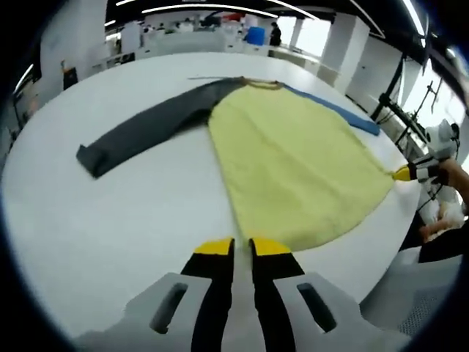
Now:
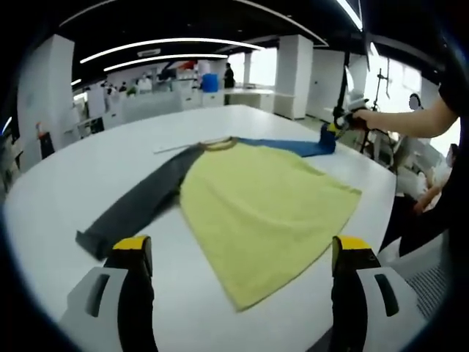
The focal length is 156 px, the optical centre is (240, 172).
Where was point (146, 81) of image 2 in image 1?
[188, 25]
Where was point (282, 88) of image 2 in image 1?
[328, 61]
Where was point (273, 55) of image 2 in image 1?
[326, 28]
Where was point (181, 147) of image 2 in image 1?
[220, 77]
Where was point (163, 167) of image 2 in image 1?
[196, 90]
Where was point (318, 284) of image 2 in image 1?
[343, 261]
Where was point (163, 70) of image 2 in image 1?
[206, 17]
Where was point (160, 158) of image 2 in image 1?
[195, 82]
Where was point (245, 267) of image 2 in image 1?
[272, 214]
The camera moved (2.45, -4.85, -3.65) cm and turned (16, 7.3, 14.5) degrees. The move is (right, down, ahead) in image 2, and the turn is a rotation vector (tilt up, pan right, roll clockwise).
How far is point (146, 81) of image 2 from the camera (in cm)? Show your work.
Same point in image 1: (188, 25)
Lens distortion: too large to triangulate
Estimated depth ≈ 404.7 cm
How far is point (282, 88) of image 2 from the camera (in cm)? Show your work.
Same point in image 1: (328, 61)
Lens distortion: too large to triangulate
Estimated depth ≈ 390.9 cm
